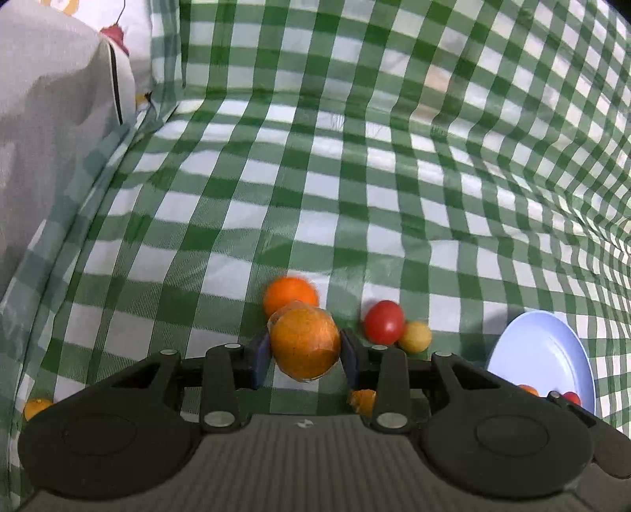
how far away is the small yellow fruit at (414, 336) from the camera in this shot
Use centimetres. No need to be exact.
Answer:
Estimated at 20 centimetres.
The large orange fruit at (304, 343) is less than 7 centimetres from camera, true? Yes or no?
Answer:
No
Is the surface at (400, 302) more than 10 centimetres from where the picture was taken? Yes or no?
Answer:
Yes
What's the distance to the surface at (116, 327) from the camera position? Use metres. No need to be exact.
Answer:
Its depth is about 0.17 metres.
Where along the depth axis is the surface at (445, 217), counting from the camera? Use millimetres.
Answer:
Estimated at 276 millimetres.
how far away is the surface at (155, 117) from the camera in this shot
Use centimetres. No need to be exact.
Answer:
Close to 27 centimetres.
